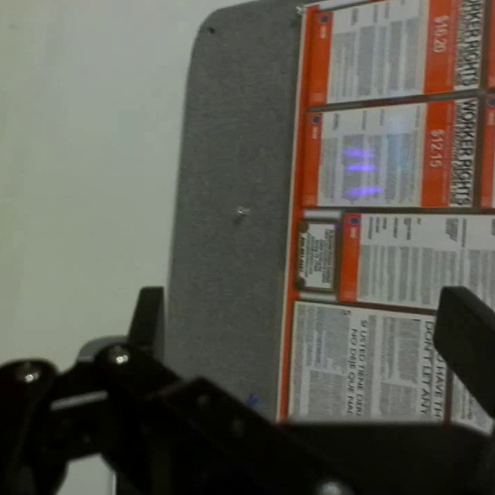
1. How far is the poster at x=388, y=153 from where the picture was taken? Use inches.
18.3
2. How much length does the poster at x=388, y=153 have? Use inches.
5.9
3. Planning a pinch grasp on the poster at x=388, y=153: how wide is it? Use inches.
3.6
